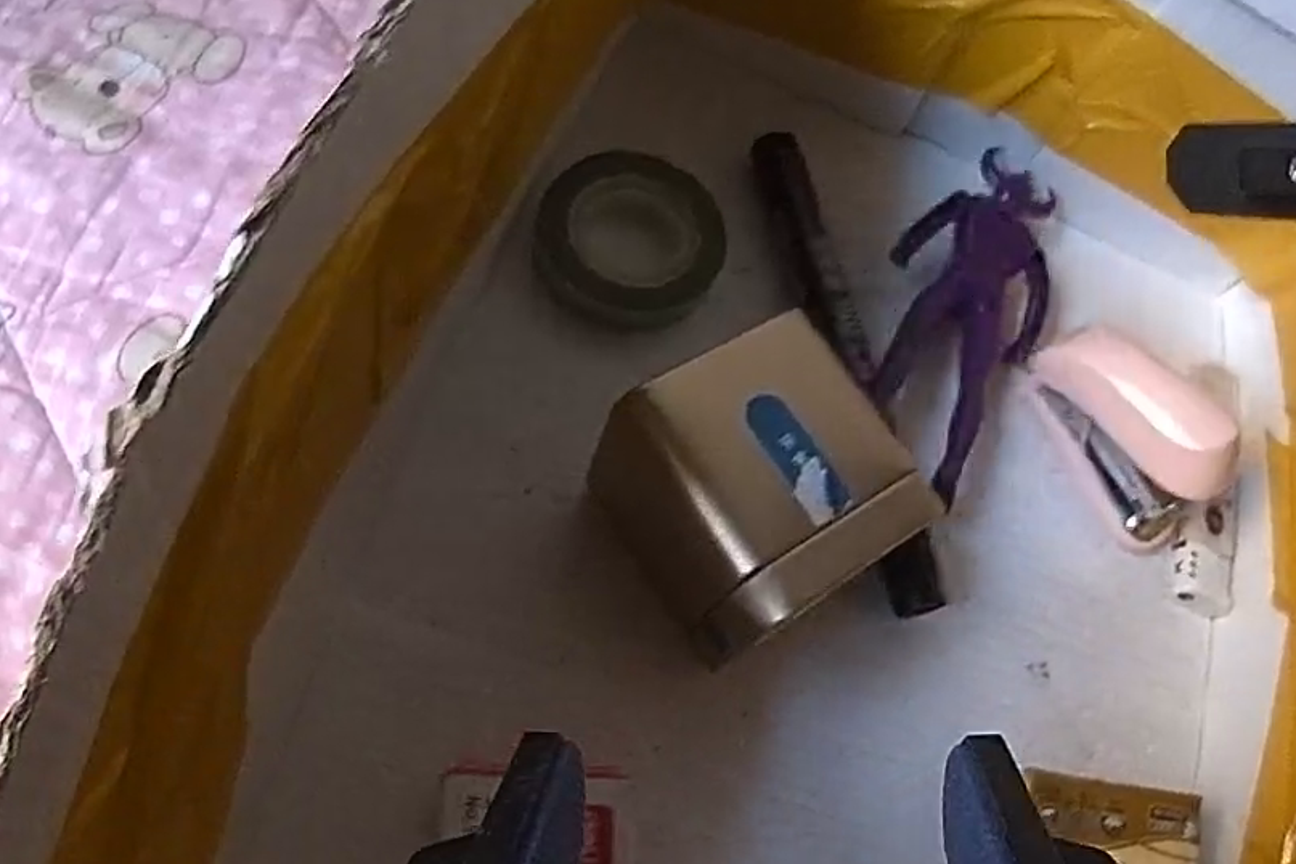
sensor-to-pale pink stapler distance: 0.233 m
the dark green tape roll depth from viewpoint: 0.239 m
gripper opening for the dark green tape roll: 0.047 m
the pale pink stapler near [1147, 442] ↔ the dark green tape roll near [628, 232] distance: 0.139 m
